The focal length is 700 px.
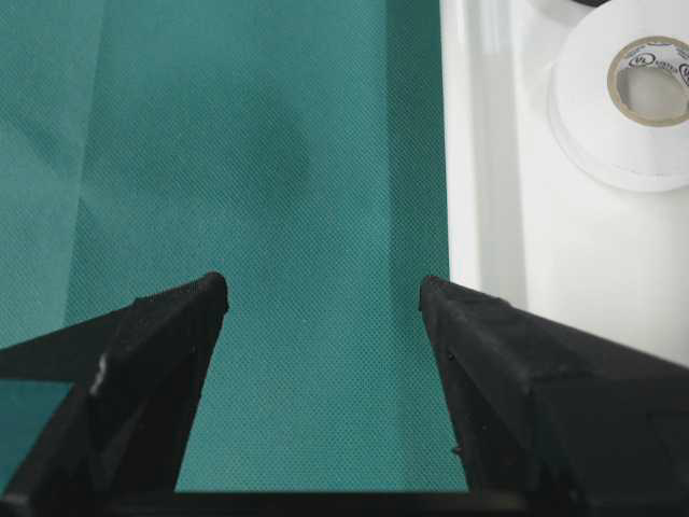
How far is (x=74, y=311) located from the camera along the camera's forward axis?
0.251 m

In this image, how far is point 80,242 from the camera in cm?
25.6

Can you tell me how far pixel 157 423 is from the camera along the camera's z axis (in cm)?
12.3

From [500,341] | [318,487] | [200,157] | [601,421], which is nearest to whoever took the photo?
[601,421]

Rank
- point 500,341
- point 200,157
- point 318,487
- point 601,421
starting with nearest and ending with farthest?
point 601,421
point 500,341
point 318,487
point 200,157

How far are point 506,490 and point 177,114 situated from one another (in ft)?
0.671

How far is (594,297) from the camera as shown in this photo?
274mm

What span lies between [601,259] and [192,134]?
0.552 ft

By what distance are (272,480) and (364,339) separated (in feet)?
0.197

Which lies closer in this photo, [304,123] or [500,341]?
[500,341]

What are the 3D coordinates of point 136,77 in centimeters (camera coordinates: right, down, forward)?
(-7.9, -7.5, 27.2)

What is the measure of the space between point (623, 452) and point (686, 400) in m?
0.011

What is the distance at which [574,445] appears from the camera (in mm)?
82

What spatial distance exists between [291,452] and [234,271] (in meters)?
0.069

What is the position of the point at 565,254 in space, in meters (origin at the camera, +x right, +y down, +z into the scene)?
(0.089, -0.006, 0.276)

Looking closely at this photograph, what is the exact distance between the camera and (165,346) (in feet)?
0.370

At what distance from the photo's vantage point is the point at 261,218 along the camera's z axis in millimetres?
266

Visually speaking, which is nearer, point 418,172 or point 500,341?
point 500,341

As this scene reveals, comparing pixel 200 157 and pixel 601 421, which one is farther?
pixel 200 157

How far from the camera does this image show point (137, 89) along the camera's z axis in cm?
27.1

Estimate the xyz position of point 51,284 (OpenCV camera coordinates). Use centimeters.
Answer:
(-10.4, 0.6, 25.2)

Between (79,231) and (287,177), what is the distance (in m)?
0.080

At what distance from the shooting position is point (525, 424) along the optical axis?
0.097 m
